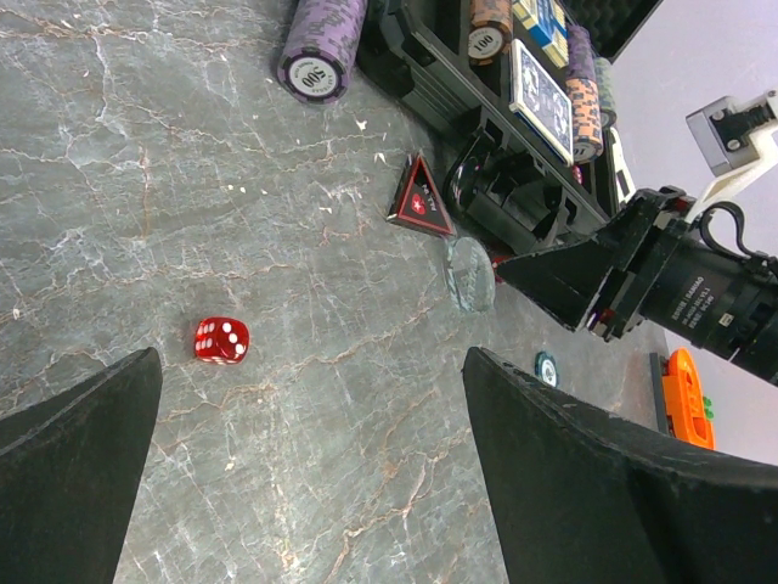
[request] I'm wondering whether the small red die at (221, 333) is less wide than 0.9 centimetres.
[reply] no
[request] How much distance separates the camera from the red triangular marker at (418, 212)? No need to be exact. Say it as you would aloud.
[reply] thirty-six centimetres
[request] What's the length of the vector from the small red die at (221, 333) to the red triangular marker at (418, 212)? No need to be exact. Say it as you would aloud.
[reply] nineteen centimetres
